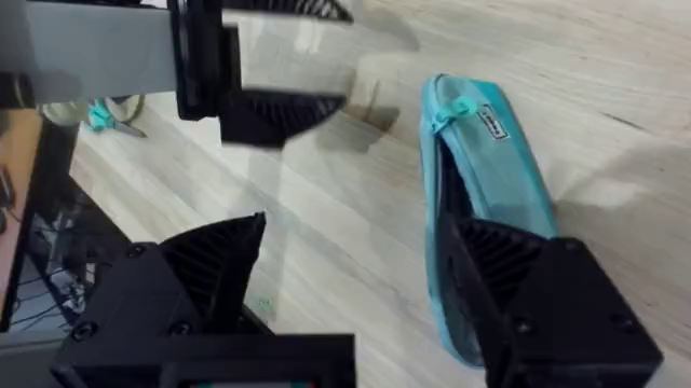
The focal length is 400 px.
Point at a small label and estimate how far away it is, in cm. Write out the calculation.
Position in the image: (486, 113)
Edges: (482, 107), (501, 138)
Size in pixels = sqrt((501 - 482)^2 + (138 - 107)^2) = 36 px
Real size: about 2.8 cm
Depth = focal length * real size / size in pixels = 400 * 2.8 / 36 = 31.1 cm
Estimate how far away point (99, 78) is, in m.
0.24
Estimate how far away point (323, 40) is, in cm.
45.1
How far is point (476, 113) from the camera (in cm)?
29.2
